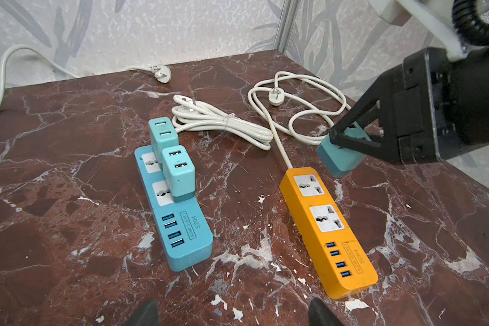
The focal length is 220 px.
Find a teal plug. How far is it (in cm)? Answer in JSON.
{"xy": [163, 135], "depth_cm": 25.0}
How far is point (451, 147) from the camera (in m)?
0.145
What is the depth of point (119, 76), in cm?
45.3
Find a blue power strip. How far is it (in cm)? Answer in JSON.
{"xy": [185, 233], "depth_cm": 23.1}
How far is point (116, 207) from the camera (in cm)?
27.3
